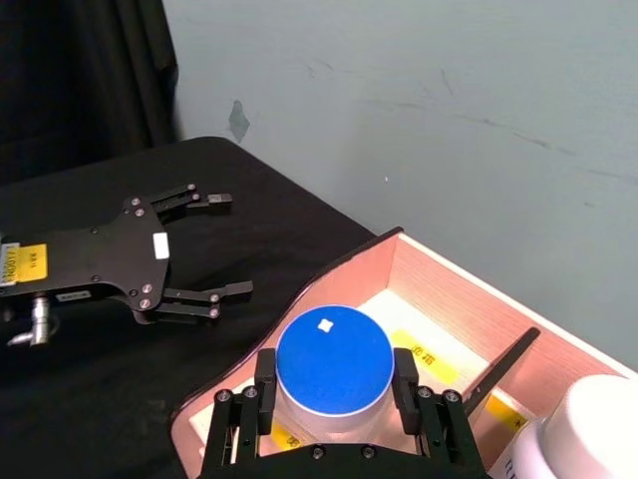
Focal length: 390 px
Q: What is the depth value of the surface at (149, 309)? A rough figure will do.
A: 0.24 m
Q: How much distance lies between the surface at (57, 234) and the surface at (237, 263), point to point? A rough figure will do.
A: 0.23 m
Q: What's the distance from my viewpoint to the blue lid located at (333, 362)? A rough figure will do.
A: 0.15 m
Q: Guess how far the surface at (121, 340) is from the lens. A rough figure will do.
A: 0.37 m
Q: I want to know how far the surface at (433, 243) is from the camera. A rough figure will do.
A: 0.46 m
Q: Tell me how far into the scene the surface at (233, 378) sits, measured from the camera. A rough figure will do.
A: 0.24 m
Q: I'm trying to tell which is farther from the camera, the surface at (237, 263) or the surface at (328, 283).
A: the surface at (237, 263)
